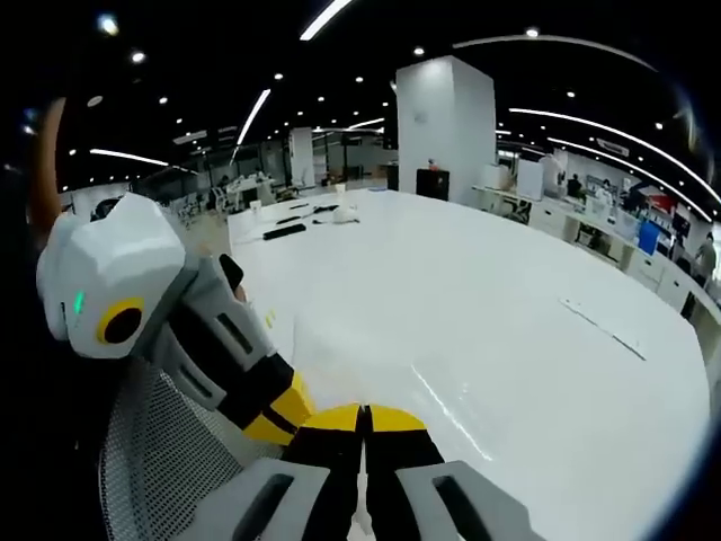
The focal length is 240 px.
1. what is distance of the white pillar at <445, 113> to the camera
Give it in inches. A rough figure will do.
76 inches
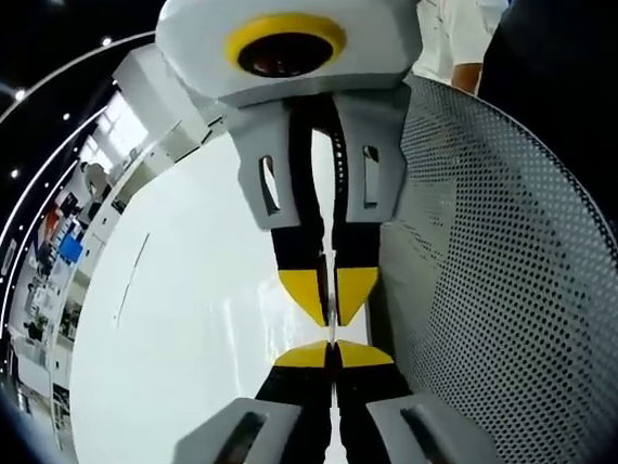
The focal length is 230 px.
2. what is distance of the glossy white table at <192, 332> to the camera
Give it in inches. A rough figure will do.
11 inches
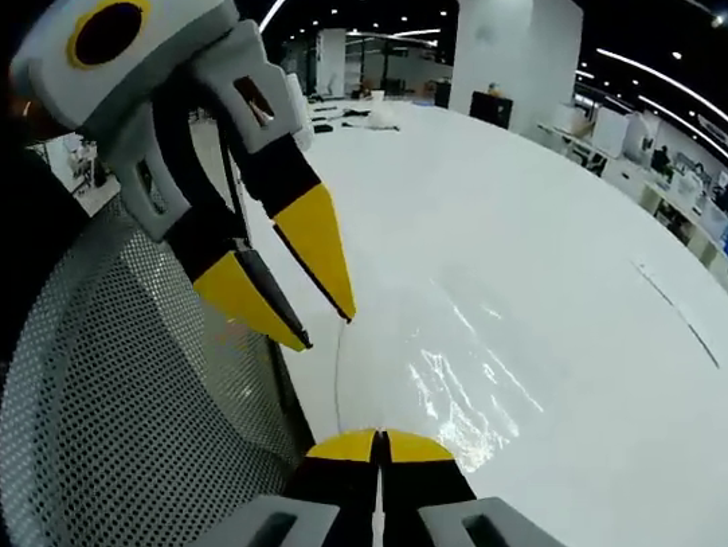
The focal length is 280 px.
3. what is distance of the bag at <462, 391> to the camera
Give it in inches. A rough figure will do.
8 inches
